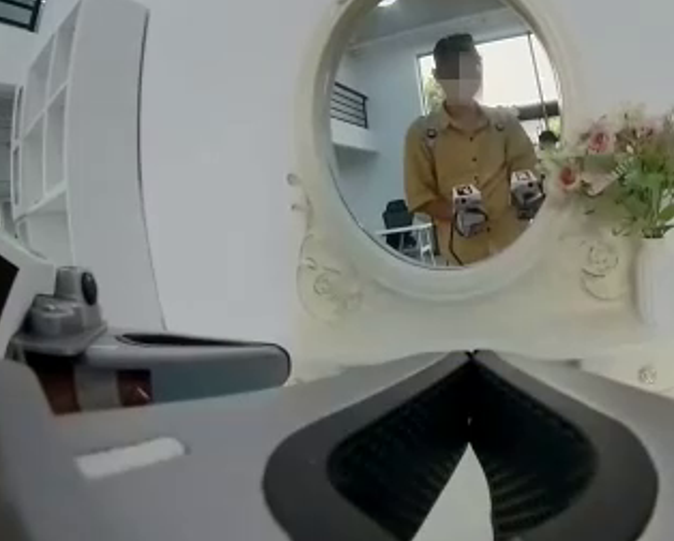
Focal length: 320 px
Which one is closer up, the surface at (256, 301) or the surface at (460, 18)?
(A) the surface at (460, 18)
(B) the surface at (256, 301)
(A) the surface at (460, 18)
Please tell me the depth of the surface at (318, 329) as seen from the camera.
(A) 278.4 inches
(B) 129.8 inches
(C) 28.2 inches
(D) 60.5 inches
(C) 28.2 inches
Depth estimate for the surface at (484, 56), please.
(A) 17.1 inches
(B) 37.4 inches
(A) 17.1 inches
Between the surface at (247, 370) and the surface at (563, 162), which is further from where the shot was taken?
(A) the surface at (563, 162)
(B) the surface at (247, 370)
(A) the surface at (563, 162)
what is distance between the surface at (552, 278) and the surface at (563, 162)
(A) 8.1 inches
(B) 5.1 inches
(A) 8.1 inches
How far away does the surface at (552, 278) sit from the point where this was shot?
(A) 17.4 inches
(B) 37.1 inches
(A) 17.4 inches
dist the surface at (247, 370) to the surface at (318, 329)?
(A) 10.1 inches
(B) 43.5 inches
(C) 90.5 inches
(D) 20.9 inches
(D) 20.9 inches
